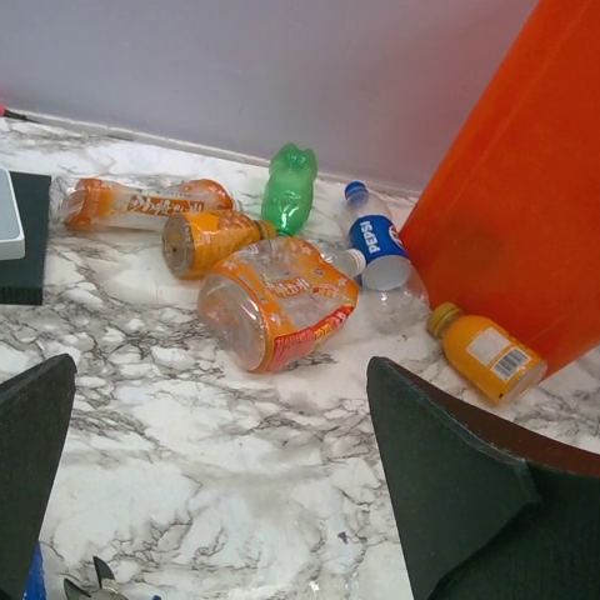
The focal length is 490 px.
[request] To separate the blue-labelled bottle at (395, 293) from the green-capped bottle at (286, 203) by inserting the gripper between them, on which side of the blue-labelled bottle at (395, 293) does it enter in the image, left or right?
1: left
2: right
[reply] 1
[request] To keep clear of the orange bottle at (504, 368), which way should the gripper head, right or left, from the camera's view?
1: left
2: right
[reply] 1
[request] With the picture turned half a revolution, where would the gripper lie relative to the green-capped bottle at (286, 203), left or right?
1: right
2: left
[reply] 1
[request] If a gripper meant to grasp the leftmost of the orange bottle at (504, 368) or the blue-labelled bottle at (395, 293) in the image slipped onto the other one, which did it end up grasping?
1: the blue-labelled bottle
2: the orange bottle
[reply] 2
